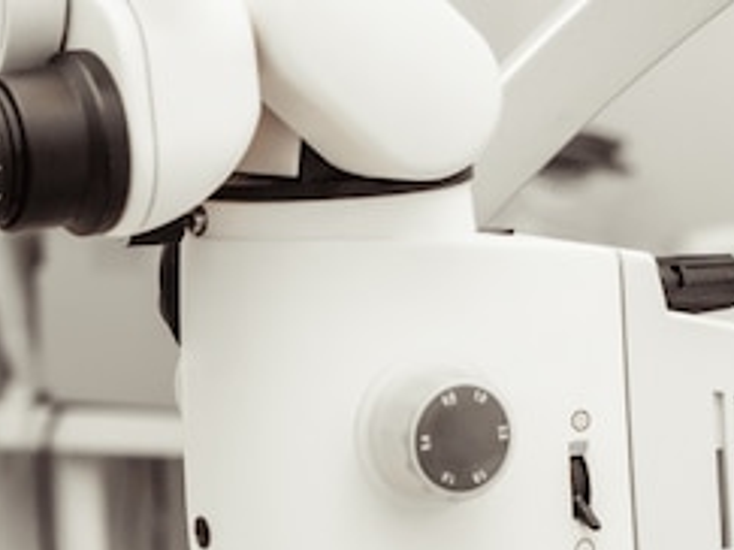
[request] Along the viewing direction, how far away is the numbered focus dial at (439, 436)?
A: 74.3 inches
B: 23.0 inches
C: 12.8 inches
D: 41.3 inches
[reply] D
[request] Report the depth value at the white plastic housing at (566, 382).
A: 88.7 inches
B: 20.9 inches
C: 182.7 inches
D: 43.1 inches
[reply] D
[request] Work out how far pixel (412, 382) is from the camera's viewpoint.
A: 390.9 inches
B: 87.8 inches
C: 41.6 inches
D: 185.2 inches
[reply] C
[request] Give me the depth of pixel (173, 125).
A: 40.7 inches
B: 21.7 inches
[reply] A
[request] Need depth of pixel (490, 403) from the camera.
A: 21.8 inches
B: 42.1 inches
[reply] B
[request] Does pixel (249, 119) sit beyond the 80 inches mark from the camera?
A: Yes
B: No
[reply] B
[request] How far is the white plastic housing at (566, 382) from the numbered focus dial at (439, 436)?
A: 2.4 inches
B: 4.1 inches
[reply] A
